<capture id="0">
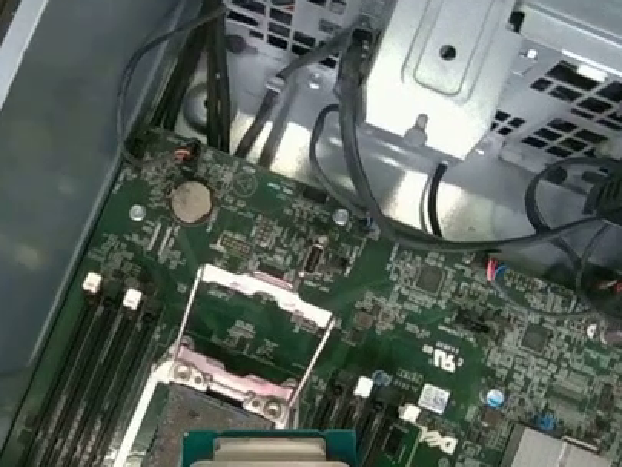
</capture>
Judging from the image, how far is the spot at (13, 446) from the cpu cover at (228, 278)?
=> 5.2 inches or so.
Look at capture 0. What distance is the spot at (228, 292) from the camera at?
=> I'd say 11.6 inches.
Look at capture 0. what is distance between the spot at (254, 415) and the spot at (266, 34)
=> They're about 7.4 inches apart.
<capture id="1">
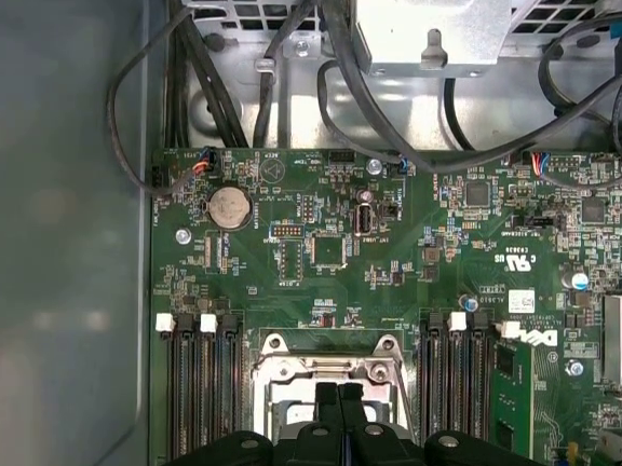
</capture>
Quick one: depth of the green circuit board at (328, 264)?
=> Looks like 8.4 inches.
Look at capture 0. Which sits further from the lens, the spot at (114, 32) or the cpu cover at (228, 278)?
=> The cpu cover at (228, 278) is further.
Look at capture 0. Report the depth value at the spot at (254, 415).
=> About 11.2 inches from the camera.
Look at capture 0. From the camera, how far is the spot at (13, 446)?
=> It's roughly 10.7 inches from the lens.
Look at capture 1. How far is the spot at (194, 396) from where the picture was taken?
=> It's about 8.3 inches away.
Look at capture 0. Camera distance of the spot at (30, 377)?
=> Maybe 10.9 inches.
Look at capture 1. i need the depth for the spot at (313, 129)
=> Looks like 9.0 inches.
